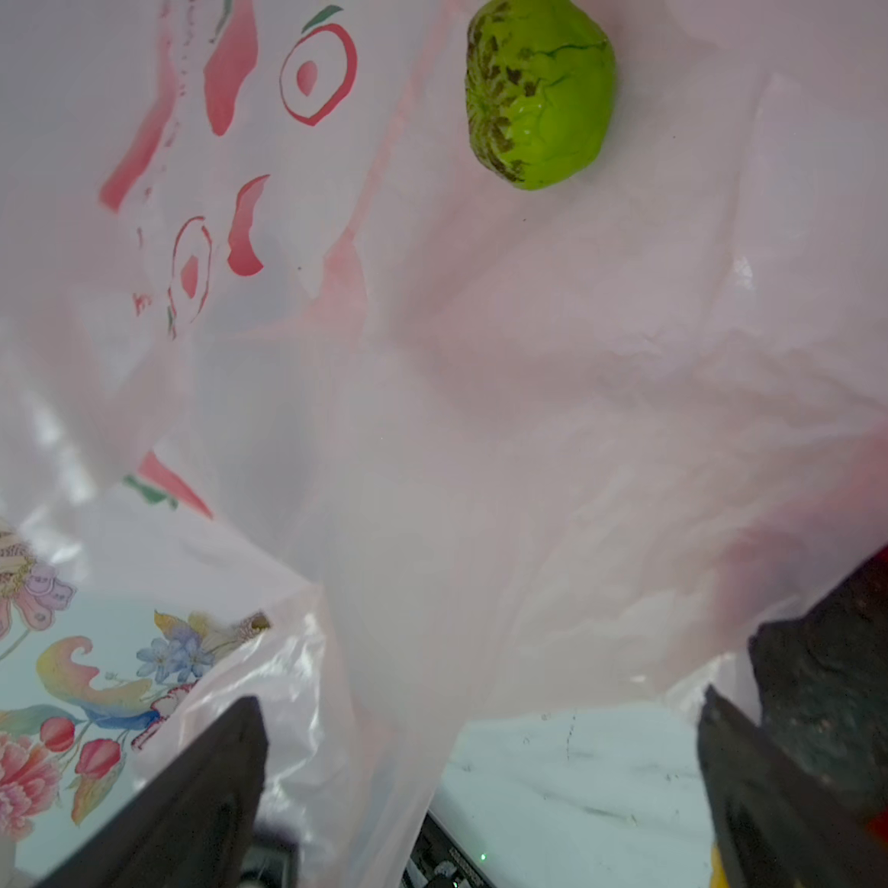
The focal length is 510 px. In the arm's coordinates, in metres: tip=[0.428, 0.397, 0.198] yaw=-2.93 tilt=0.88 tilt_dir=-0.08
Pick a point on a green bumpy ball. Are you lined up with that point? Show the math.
Green bumpy ball: pixel (538, 52)
Where the gripper would land if lowered vertically: (801, 489)
Gap right in the picture ~ -0.105 m
Gap up in the picture ~ 0.166 m
Picture right, in the arm's axes = (cos(yaw), sin(yaw)) = (cos(-2.93), sin(-2.93)) = (-0.978, -0.210)
Picture up, in the arm's axes = (-sin(yaw), cos(yaw)) = (0.210, -0.978)
Move = gap right * picture right + gap up * picture up = -0.105 * (-0.978, -0.210) + 0.166 * (0.210, -0.978) = (0.138, -0.140) m
Target = tip + move = (0.428, 0.397) + (0.138, -0.140) = (0.566, 0.257) m
Distance to move = sqrt(0.138**2 + (-0.140)**2) = 0.197 m
Lined up (within 0.02 m)? 0.197 >= 0.02, so no
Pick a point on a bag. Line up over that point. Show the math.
Bag: pixel (574, 417)
Where the gripper would land if lowered vertically: (801, 489)
Gap right in the picture ~ -0.117 m
Gap up in the picture ~ 0.010 m
Picture right, in the arm's axes = (cos(yaw), sin(yaw)) = (cos(-2.93), sin(-2.93)) = (-0.978, -0.210)
Picture up, in the arm's axes = (-sin(yaw), cos(yaw)) = (0.210, -0.978)
Move = gap right * picture right + gap up * picture up = -0.117 * (-0.978, -0.210) + 0.010 * (0.210, -0.978) = (0.117, 0.015) m
Target = tip + move = (0.428, 0.397) + (0.117, 0.015) = (0.545, 0.412) m
Distance to move = sqrt(0.117**2 + 0.015**2) = 0.118 m
Lined up already (within 0.02 m)? 0.118 >= 0.02, so no
